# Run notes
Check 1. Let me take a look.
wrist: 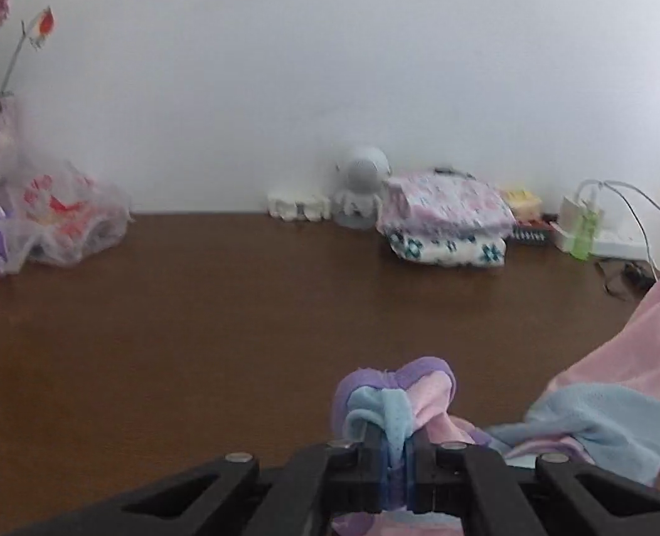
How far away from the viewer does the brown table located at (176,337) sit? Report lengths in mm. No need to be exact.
roughly 451 millimetres

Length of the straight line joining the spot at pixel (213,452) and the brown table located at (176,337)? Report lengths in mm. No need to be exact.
roughly 163 millimetres

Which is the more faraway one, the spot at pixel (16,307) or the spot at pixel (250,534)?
the spot at pixel (16,307)

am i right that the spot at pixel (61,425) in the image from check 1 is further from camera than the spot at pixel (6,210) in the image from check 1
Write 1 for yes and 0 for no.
0

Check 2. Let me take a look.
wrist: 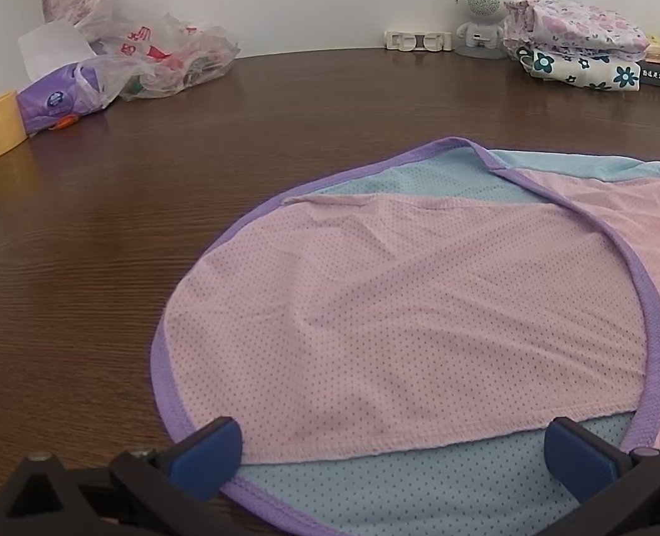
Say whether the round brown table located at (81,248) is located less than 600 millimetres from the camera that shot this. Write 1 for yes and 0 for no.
1

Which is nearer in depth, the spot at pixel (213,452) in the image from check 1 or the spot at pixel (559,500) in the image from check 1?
the spot at pixel (559,500) in the image from check 1

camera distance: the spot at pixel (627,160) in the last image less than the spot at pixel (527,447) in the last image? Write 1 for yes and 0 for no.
0

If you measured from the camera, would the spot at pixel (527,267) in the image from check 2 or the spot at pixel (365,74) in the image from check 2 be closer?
the spot at pixel (527,267) in the image from check 2

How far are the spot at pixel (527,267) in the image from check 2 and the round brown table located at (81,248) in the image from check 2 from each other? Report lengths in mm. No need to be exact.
roughly 271 millimetres

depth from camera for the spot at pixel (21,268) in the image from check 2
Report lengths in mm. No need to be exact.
roughly 273 millimetres

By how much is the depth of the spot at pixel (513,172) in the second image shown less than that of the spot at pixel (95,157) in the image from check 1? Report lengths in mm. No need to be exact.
454 millimetres

